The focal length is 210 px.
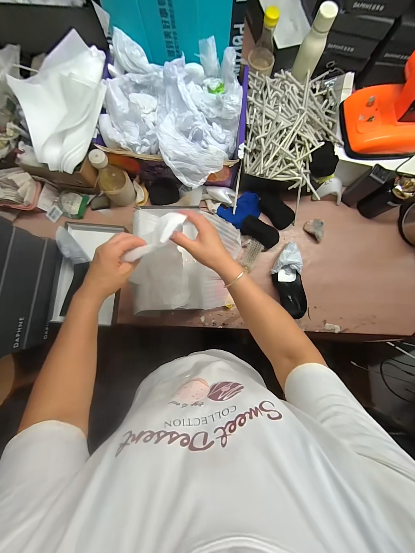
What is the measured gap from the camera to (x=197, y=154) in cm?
54.7

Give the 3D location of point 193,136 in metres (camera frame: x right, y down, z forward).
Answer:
(-0.041, -0.404, 0.607)

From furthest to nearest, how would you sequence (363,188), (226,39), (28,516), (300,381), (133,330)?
(133,330), (363,188), (226,39), (300,381), (28,516)

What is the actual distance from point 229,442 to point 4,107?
0.921 meters

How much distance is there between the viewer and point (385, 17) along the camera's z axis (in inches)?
22.68

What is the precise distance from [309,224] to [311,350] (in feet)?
1.528

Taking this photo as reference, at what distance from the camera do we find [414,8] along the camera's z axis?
550 mm

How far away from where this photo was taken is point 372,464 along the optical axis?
7.41 inches

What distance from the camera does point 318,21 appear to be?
54.4cm

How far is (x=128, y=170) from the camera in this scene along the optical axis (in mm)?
625

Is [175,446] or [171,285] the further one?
[171,285]

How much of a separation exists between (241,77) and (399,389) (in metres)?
1.108

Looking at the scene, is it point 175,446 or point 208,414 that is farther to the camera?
point 208,414

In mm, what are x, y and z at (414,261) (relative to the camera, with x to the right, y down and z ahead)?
(677, -50, 685)

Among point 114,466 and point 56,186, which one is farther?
point 56,186

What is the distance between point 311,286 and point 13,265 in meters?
0.809

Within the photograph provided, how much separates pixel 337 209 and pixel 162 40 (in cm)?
69.7

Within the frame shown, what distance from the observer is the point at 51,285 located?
1.981ft

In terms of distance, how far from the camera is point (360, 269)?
0.723m

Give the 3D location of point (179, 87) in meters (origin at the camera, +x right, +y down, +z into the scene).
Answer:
(-0.075, -0.499, 0.553)

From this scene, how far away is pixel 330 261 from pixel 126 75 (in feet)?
2.677

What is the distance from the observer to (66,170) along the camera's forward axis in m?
0.555

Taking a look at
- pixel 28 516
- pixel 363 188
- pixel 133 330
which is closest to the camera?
pixel 28 516
